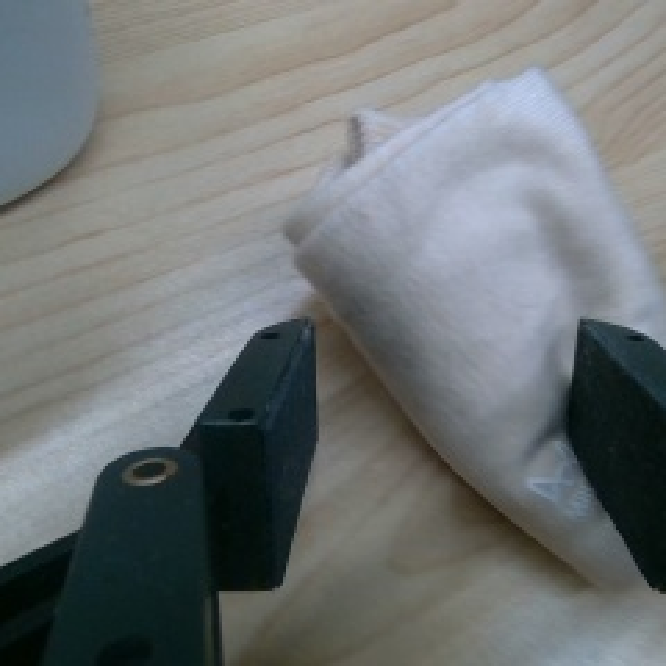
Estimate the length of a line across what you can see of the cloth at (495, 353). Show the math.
True span: about 5.0 cm
Opposite edges: (404, 412), (646, 256)
Apparent span = sqrt((646 - 404)^2 + (412 - 256)^2) = 288 px
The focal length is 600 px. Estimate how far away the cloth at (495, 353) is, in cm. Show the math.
Distance from the camera = focal length * true span / apparent span = 600 * 5.0 / 288 = 10.4 cm
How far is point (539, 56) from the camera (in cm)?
17.8
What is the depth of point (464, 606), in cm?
10.2
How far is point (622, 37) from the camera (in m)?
0.193
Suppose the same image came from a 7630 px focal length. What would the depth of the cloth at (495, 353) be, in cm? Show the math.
Distance from the camera = focal length * true span / apparent span = 7630 * 5.0 / 288 = 132.5 cm
